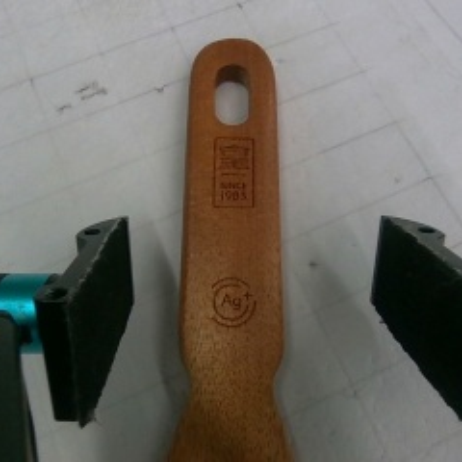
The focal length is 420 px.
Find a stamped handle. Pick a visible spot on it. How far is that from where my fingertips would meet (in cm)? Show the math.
Where the fingertips would meet: at (242, 255), depth ≈ 11.2 cm
Stamped handle: at (231, 322), depth ≈ 9.7 cm
Ahead = object depth - fingertip depth = 9.7 - 11.2 = -1.5 cm
Right of the fingertips ≈ -0.4 cm
Down from the fingertips ≈ 1.5 cm
Distance = √(ahead² + right² + down²) = √((-1.5)² + (-0.4)² + 1.5²) = 2.2 cm
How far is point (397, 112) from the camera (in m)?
0.124
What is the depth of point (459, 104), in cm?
12.5
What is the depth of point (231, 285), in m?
0.099
